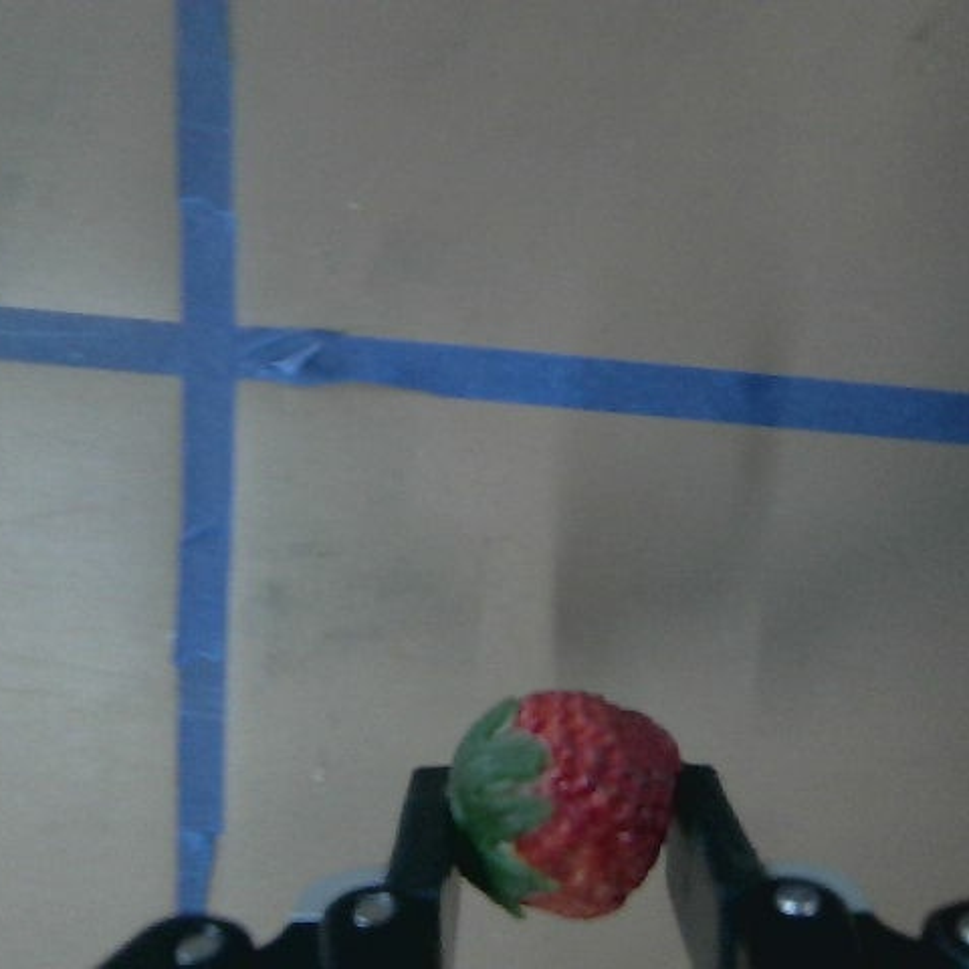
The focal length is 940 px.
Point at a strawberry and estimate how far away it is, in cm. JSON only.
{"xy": [560, 788], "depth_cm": 13.3}
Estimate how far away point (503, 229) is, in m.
0.170
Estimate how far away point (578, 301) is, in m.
0.173
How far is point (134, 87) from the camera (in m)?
0.164
